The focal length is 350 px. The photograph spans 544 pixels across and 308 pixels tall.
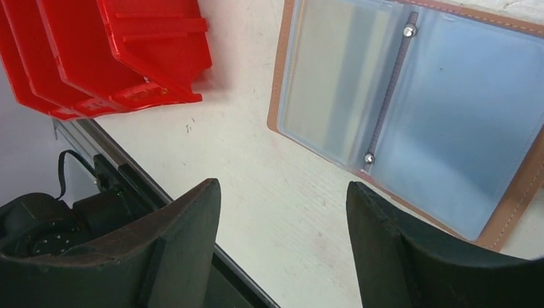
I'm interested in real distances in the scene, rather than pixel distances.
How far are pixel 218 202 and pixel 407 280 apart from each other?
3.47 inches

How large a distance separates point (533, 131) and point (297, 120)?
13.2 centimetres

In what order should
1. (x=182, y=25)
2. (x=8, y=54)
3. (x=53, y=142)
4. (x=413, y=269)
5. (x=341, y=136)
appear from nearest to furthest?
(x=413, y=269) → (x=341, y=136) → (x=182, y=25) → (x=8, y=54) → (x=53, y=142)

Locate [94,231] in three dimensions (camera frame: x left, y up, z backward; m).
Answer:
(0.219, -0.096, -0.437)

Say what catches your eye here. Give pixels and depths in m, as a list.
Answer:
- card holder (432, 112): 0.165 m

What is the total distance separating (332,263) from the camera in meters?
0.255

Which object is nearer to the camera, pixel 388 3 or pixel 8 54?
pixel 388 3

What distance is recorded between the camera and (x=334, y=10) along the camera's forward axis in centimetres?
18.8

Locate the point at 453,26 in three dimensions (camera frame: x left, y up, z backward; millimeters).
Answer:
(-81, 57, -148)

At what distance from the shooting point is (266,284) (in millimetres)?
327

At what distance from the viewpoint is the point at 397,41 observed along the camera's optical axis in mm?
168

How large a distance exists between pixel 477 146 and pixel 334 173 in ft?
0.309

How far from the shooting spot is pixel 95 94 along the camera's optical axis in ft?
1.055

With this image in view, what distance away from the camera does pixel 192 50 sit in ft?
0.888

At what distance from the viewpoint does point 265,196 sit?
0.287m

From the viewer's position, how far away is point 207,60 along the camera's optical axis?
28.2cm

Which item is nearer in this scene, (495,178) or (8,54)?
(495,178)

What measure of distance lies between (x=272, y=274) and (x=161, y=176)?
0.613ft
